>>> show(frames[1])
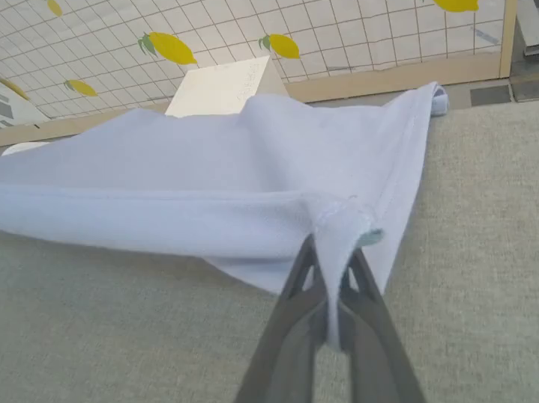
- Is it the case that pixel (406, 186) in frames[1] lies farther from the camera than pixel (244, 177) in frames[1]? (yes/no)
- No
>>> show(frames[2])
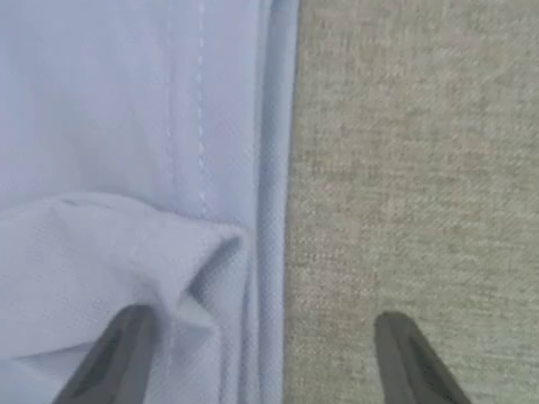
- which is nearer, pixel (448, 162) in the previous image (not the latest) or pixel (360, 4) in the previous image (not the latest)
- Pixel (448, 162) in the previous image (not the latest)
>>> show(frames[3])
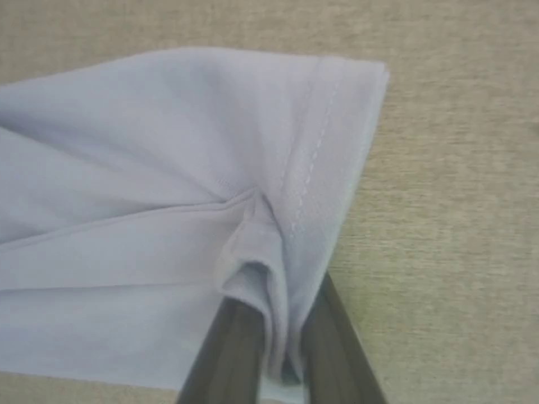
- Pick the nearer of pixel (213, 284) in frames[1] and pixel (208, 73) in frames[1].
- Pixel (213, 284) in frames[1]
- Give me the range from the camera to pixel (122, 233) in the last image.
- 0.117 m
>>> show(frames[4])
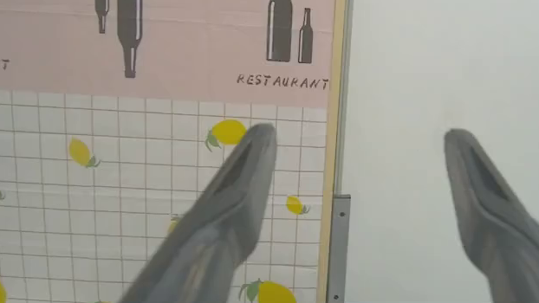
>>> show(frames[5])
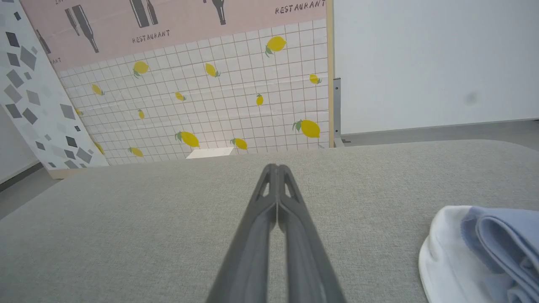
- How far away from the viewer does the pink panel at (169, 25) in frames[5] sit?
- 0.732 m
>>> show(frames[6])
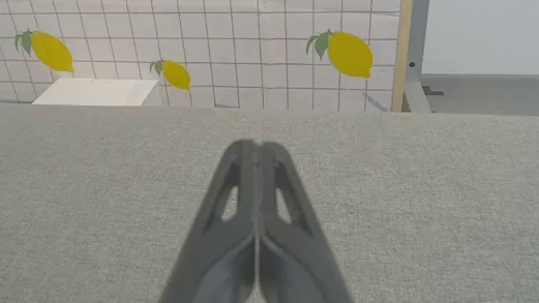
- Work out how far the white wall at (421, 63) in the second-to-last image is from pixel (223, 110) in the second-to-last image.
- 0.819 m
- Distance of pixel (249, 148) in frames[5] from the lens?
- 0.931 m
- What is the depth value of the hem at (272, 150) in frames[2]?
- 0.112 m
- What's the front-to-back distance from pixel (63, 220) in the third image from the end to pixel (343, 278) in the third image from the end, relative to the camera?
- 0.137 m
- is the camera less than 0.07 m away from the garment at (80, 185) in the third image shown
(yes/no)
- No
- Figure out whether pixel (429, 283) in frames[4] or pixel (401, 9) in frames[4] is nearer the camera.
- Pixel (401, 9) in frames[4]
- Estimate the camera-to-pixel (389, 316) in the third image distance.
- 0.111 m
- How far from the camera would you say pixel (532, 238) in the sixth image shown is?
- 0.297 m
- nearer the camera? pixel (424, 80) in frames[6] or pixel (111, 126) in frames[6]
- Pixel (111, 126) in frames[6]
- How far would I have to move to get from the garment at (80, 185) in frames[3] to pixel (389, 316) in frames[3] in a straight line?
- 0.138 m
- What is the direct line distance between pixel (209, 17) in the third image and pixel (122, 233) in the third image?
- 0.093 m
